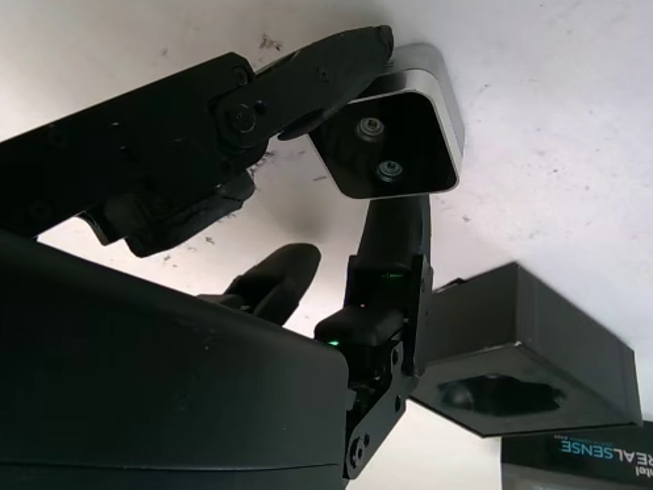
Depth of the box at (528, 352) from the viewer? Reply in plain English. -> The z-distance from the camera to the box at (528, 352) is 20.1 centimetres.
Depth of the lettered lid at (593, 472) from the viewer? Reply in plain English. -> The z-distance from the camera to the lettered lid at (593, 472) is 30.9 centimetres.
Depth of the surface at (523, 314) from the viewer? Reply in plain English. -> The z-distance from the camera to the surface at (523, 314) is 20.5 centimetres.
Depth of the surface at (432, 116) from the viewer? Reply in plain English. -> The z-distance from the camera to the surface at (432, 116) is 13.2 centimetres.
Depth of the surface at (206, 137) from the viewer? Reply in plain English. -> The z-distance from the camera to the surface at (206, 137) is 8.7 centimetres.
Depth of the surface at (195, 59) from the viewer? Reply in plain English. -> The z-distance from the camera to the surface at (195, 59) is 17.1 centimetres.
